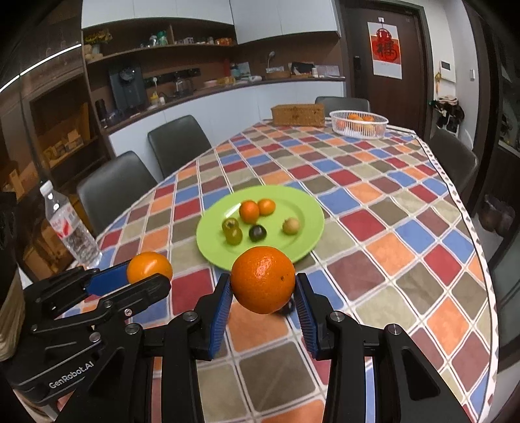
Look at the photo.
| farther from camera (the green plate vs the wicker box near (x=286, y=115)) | wicker box |
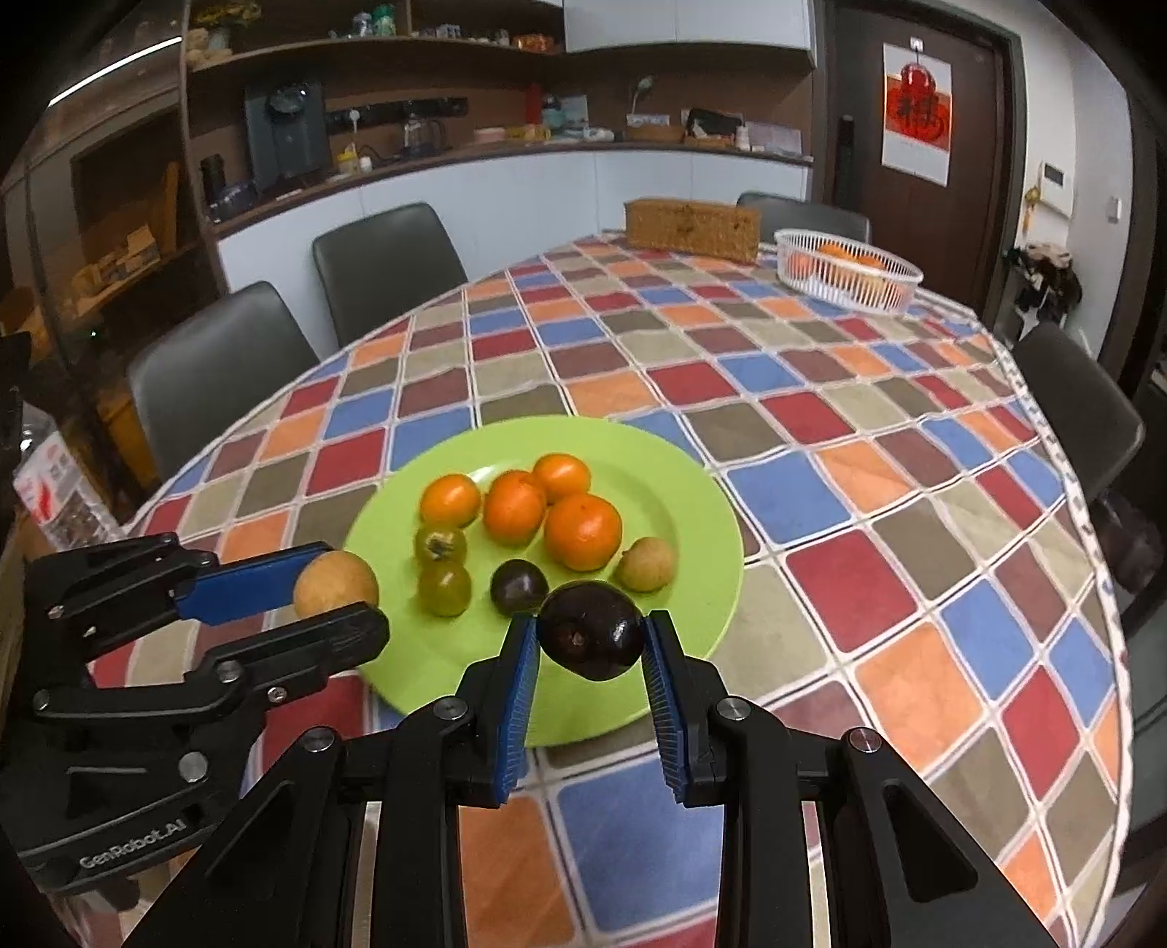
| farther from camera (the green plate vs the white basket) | white basket |
